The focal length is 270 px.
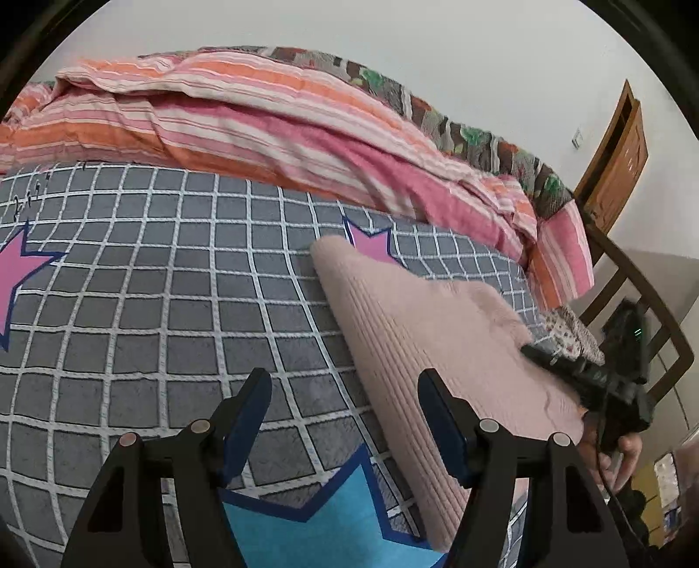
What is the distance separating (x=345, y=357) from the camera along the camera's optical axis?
22.1 cm

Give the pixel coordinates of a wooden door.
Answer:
(620, 153)

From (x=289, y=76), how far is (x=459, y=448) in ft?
1.48

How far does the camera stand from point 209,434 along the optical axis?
68 mm

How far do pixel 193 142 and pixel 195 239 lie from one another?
15.0 centimetres

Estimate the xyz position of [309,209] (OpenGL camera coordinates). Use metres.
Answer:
(-0.046, 0.123, -0.334)

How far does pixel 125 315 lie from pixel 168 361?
0.188 feet

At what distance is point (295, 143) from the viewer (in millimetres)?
316

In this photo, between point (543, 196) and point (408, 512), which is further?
point (543, 196)

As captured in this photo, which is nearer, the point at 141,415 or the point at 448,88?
the point at 141,415

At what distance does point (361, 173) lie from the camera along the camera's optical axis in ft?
1.20

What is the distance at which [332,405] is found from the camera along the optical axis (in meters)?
0.18

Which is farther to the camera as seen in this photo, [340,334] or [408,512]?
[340,334]

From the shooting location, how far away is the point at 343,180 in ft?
1.22

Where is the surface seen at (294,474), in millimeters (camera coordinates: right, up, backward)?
(-29, -97, -129)

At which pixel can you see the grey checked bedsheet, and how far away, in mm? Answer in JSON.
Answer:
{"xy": [174, 297], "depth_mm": 188}

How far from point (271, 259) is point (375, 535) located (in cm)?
26.3

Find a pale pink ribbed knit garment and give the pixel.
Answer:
[419, 331]

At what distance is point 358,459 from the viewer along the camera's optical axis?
0.495ft

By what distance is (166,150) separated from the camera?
256 mm
